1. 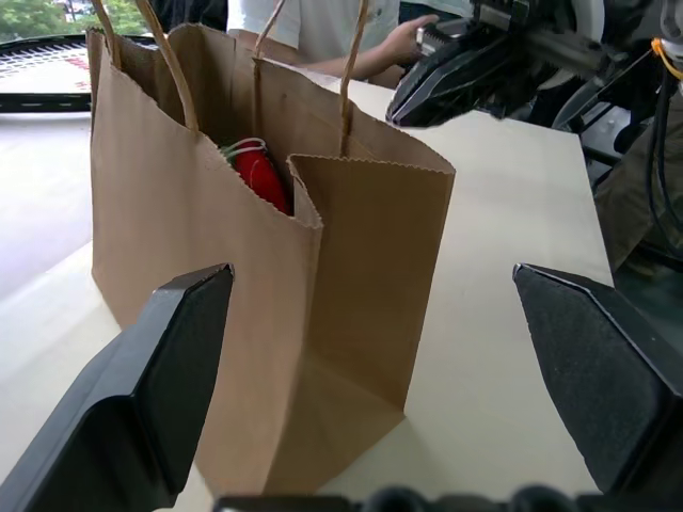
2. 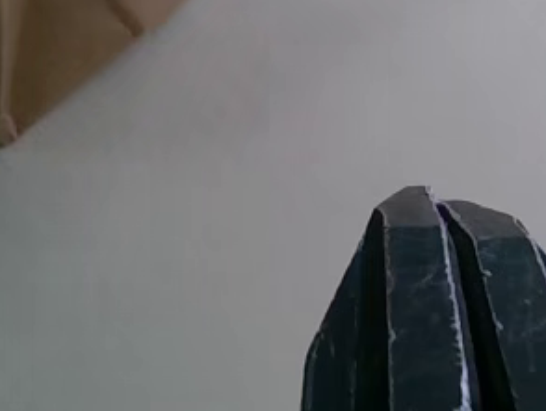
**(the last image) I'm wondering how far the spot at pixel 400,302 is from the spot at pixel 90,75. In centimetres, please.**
About 16.3cm.

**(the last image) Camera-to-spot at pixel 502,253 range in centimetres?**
The spot at pixel 502,253 sits about 7.3cm away.

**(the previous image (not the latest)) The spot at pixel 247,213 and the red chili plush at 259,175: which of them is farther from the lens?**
the red chili plush at 259,175

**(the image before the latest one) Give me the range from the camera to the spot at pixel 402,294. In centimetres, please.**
About 16.5cm from the camera.

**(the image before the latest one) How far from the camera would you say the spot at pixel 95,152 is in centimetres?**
About 23.3cm from the camera.

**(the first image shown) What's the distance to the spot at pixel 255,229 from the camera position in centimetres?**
I'd estimate 13.3cm.

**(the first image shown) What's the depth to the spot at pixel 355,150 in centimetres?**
About 18.1cm.

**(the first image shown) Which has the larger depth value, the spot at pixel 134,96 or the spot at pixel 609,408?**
Probably the spot at pixel 134,96.

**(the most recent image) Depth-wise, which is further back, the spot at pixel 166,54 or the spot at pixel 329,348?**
The spot at pixel 166,54 lies farther out.

